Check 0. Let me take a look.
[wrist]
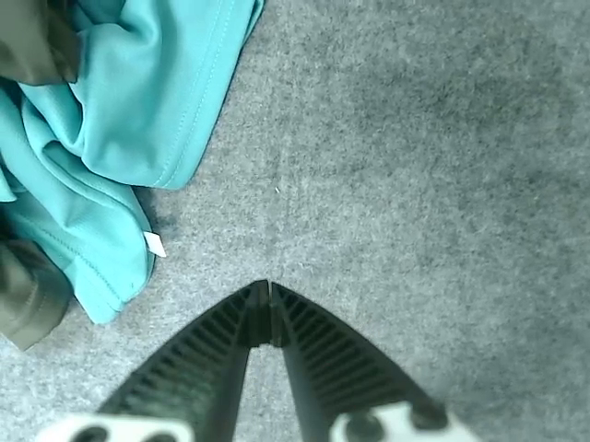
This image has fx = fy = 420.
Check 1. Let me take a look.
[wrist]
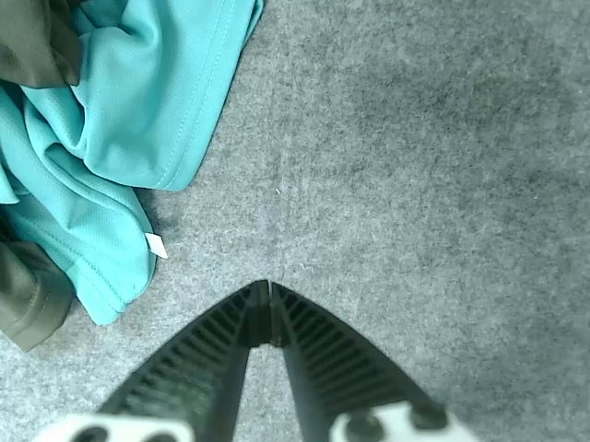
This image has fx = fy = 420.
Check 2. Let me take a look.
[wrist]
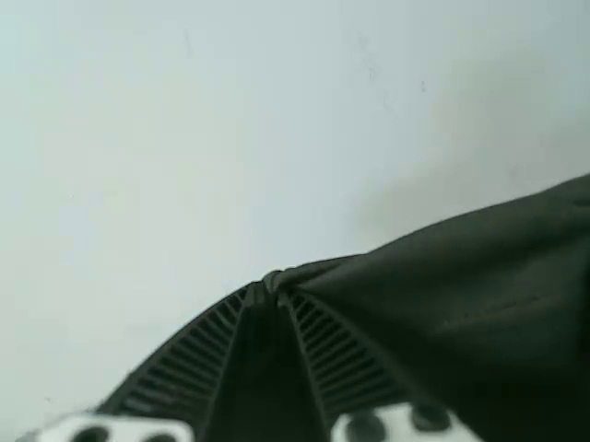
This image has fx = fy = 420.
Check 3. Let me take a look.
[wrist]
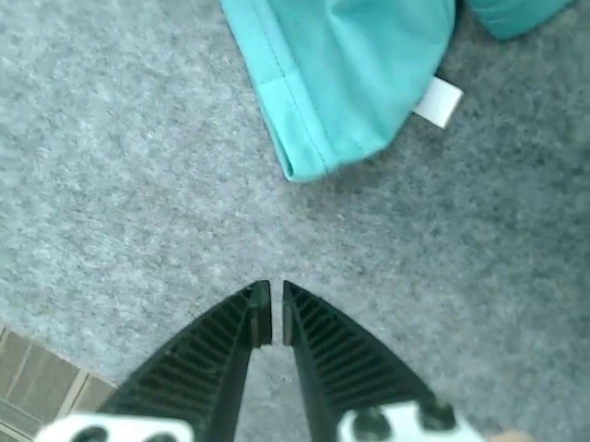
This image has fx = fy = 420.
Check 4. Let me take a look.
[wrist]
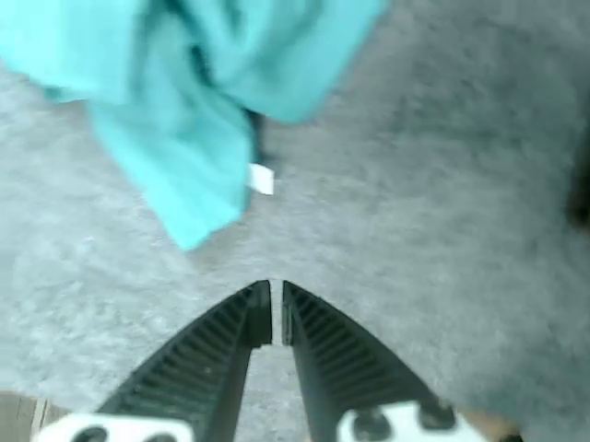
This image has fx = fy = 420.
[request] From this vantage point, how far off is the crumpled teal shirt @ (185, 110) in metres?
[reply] ~0.198 m
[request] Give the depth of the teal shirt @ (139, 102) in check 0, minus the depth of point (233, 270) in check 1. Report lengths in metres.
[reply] -0.041 m
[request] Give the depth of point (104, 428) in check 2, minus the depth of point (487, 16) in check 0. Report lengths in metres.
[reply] -0.126 m
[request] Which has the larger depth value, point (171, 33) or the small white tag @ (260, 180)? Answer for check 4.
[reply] The small white tag @ (260, 180)
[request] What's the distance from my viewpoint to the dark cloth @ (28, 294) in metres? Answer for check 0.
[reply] ~0.213 m
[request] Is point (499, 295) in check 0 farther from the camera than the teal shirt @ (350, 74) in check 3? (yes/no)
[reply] Yes
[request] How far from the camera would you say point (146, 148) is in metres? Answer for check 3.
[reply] ~0.175 m
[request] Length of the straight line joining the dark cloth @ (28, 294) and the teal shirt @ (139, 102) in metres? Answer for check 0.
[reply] ~0.114 m
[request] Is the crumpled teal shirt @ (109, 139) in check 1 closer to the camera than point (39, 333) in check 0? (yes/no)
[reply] Yes
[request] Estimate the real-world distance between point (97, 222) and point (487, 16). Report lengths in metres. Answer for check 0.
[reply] ~0.219 m
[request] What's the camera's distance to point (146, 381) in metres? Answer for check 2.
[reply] ~0.089 m
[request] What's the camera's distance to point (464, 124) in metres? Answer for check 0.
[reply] ~0.212 m
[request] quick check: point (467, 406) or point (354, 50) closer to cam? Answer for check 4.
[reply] Point (354, 50)
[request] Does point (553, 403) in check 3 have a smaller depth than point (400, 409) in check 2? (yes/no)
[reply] No
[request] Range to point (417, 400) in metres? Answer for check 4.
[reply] ~0.082 m
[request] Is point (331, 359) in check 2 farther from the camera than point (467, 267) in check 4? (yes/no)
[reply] No
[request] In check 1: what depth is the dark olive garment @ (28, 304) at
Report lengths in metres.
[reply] ~0.216 m
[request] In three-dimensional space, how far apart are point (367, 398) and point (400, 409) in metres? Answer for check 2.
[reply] ~0.008 m
